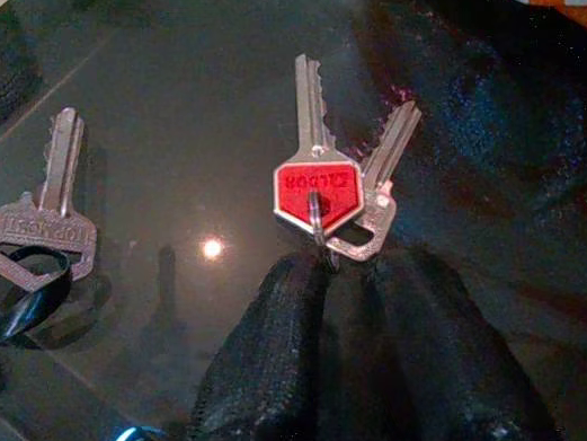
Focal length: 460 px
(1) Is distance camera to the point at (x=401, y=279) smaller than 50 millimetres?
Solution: No.
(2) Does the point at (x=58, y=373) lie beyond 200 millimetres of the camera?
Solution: No.
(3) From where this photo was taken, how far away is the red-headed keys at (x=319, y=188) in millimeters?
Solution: Roughly 109 millimetres from the viewpoint.
